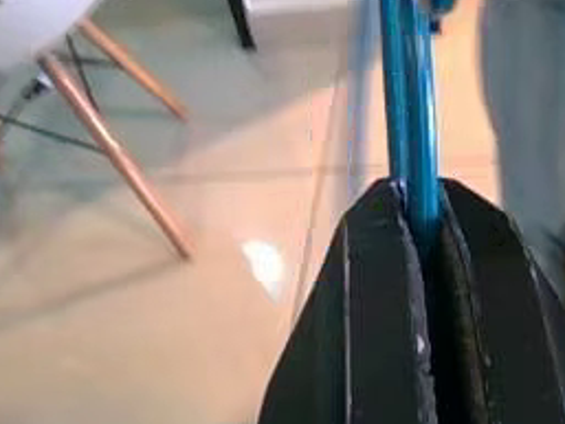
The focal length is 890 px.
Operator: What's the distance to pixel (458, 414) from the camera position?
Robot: Around 7.3 cm.
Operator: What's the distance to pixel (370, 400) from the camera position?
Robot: Around 7.0 cm.
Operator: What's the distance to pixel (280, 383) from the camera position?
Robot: Around 7.9 cm.
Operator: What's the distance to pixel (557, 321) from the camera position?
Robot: Around 7.8 cm.
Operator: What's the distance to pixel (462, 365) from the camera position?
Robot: Around 7.5 cm.
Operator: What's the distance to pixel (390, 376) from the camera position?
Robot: Around 7.2 cm.
